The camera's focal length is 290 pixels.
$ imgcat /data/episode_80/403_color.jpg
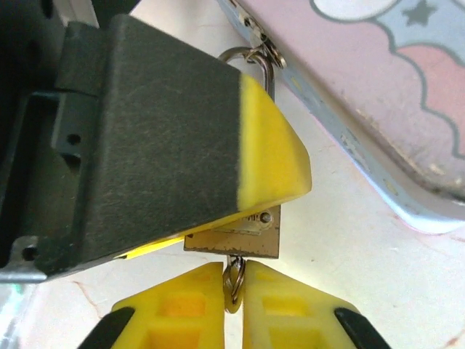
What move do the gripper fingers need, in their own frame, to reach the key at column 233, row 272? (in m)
0.001 m to the left, then 0.006 m up, then 0.004 m back
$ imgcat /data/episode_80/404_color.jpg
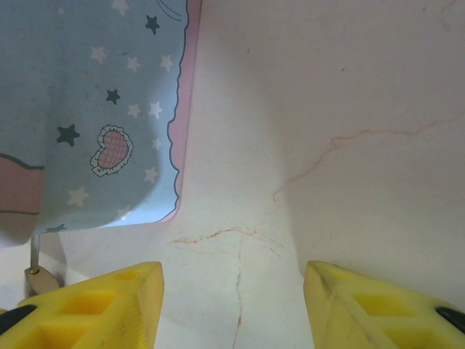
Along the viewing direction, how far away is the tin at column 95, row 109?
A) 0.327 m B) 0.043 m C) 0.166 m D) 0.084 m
D)
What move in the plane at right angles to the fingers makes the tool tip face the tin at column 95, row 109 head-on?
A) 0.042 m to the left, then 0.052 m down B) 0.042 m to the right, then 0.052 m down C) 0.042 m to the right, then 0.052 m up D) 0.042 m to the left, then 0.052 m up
D)
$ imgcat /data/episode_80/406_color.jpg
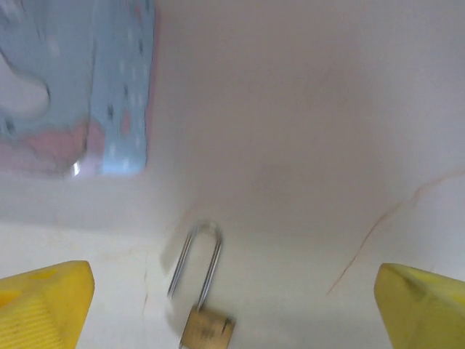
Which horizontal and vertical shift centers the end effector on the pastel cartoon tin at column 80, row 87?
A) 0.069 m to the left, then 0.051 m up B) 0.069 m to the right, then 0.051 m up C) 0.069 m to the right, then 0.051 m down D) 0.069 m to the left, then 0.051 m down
A)
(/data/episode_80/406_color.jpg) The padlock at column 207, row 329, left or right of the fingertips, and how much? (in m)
0.017 m to the left
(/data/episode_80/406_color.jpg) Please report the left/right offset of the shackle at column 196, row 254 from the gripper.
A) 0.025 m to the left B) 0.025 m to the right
A)
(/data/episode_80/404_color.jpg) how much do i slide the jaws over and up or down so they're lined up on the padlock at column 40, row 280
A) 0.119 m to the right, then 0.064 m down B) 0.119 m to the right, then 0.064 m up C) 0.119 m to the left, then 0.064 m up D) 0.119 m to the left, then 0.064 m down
D)
